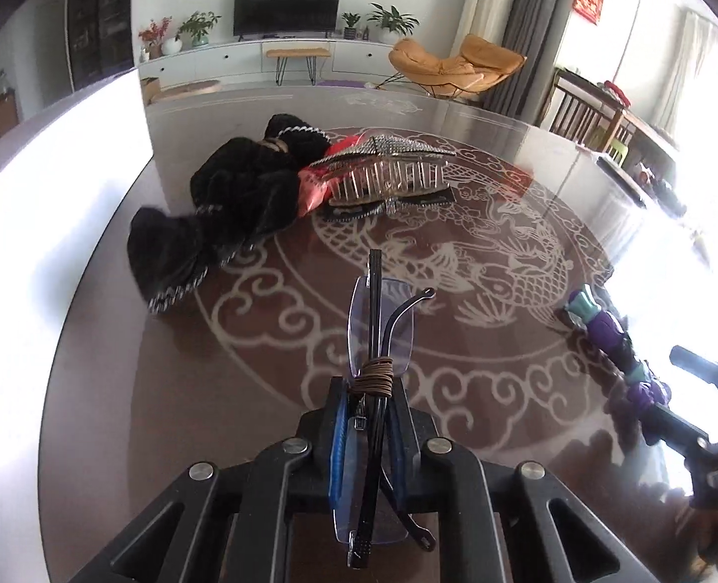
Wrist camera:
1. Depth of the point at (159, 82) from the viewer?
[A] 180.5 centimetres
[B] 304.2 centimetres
[A]
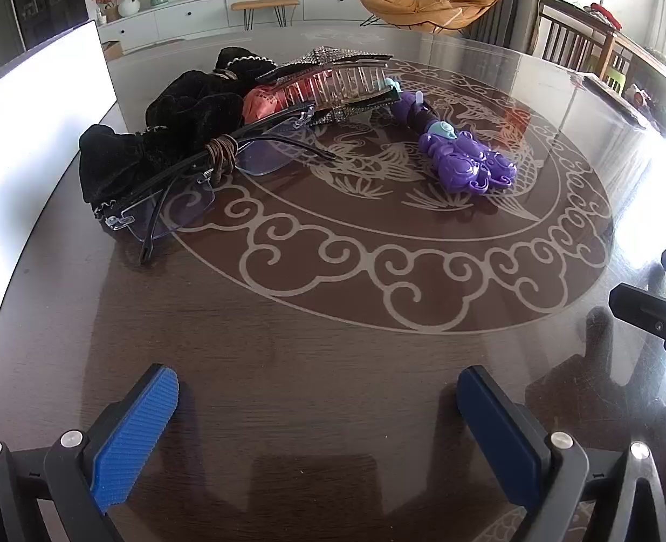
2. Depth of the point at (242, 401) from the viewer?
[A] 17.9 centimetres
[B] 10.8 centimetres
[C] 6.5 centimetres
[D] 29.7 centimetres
[B]
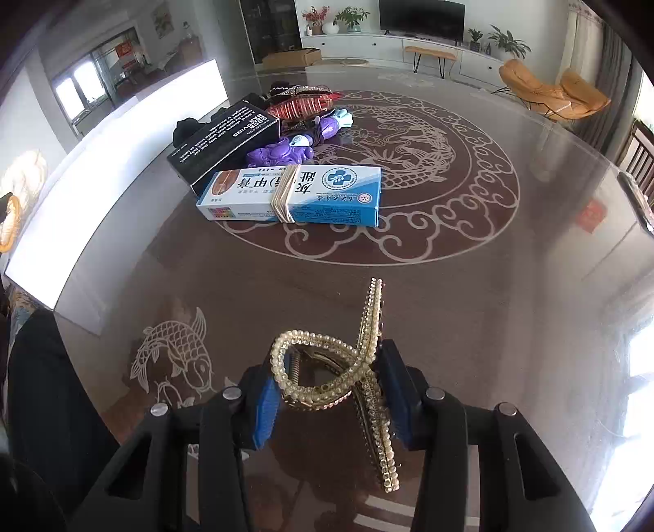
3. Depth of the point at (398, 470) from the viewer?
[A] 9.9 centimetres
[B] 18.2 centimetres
[A]
